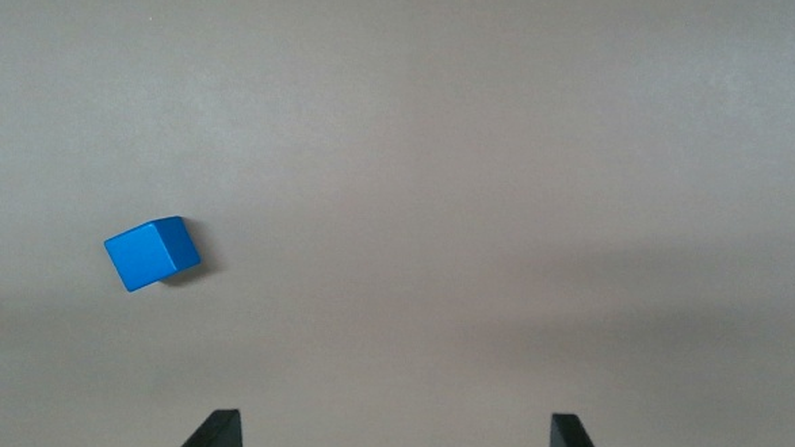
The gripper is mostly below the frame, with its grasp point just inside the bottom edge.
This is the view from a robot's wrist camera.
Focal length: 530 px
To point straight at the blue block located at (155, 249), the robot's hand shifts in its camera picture up.
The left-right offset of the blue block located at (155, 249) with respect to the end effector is twenty-three centimetres to the left.
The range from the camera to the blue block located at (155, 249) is forty-five centimetres.
